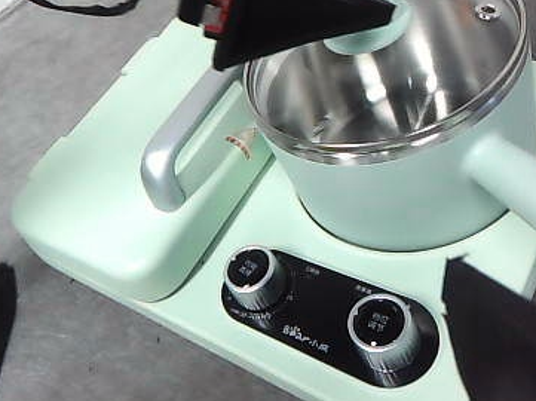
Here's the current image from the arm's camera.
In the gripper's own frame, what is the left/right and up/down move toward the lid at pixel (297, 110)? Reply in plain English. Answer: Move 0.042 m to the right and 0.070 m down.
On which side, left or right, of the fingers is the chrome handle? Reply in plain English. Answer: Going by the photo, left.
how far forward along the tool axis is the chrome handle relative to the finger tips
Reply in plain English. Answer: Estimated 0.280 m.
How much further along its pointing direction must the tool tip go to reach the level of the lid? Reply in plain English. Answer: About 0.283 m, forward only.
